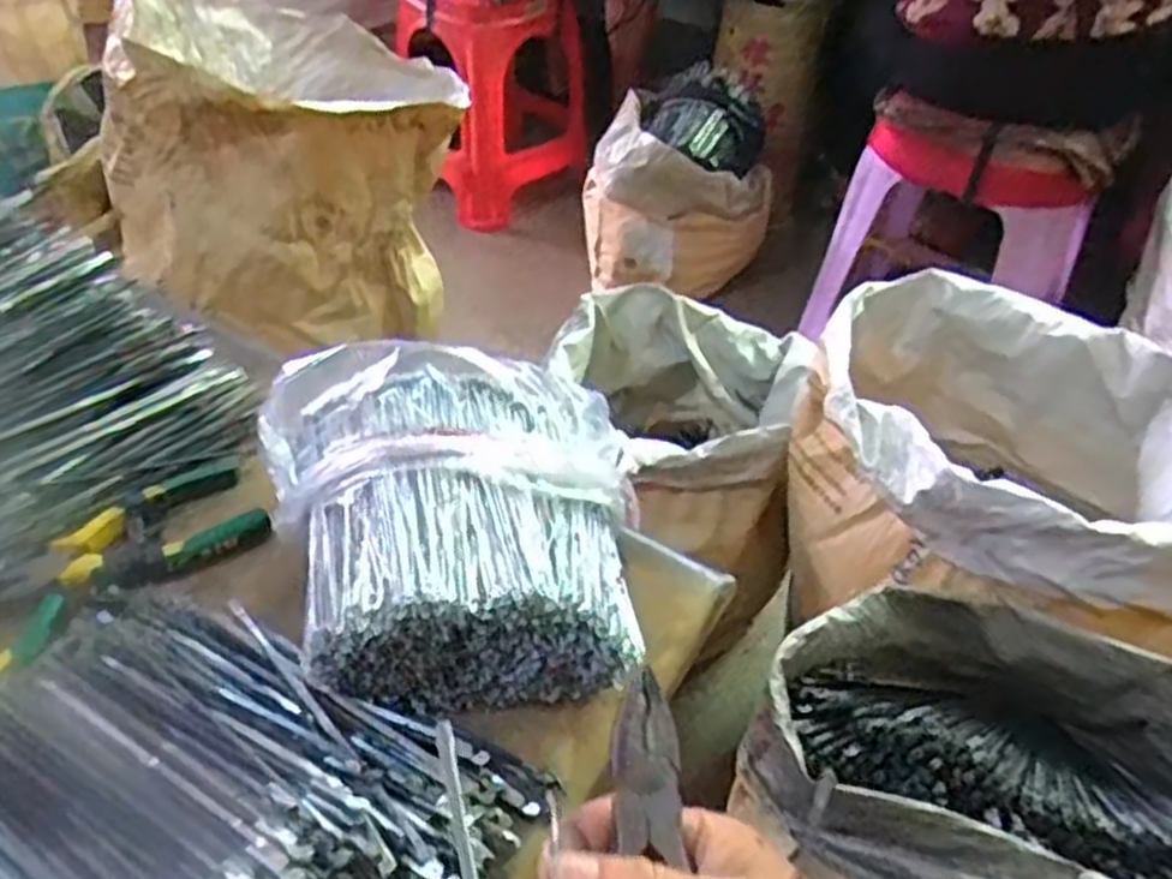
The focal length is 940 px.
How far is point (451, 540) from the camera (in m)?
0.486
